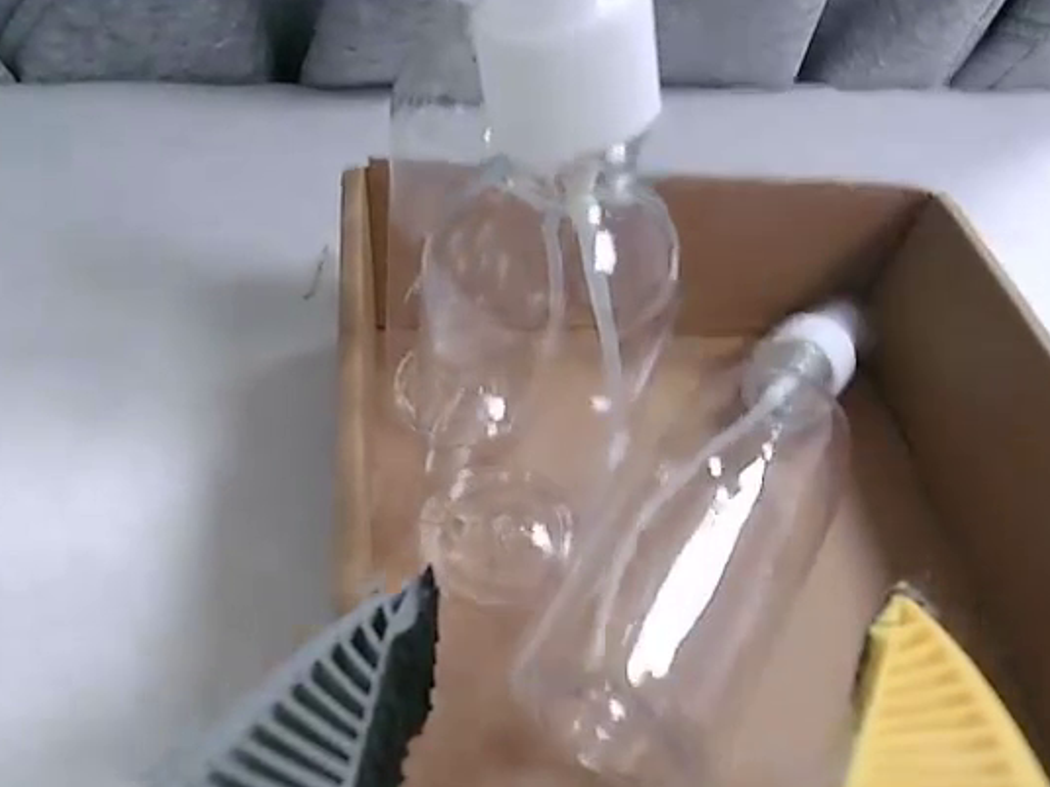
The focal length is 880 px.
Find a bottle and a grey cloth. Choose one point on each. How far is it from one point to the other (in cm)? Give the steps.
Bottle: at (639, 662), depth ≈ 18.3 cm
Grey cloth: at (874, 42), depth ≈ 36.9 cm
Gap in the image plane ≈ 25.1 cm
Depth gap = 36.9 - 18.3 = 18.6 cm
Straight-line distance = √(gap in the image plane² + depth gap²) = √(25.1² + 18.6²) = 31.2 cm
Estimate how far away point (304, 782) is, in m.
0.092
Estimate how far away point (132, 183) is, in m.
0.291
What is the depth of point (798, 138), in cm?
36.7
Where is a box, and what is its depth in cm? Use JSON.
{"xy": [992, 488], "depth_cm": 21.3}
